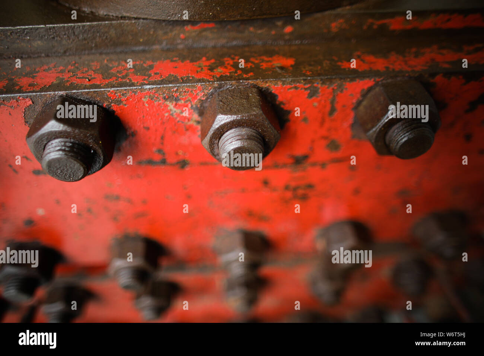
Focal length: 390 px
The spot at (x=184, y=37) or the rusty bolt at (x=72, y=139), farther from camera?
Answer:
spot at (x=184, y=37)
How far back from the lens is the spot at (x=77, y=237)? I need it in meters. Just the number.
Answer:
0.252
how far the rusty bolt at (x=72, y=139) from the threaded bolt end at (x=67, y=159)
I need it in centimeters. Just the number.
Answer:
1.0
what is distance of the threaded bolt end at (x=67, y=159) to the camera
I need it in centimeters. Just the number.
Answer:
17.7
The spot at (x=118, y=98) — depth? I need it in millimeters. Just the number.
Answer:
190
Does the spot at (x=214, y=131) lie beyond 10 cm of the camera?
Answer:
Yes
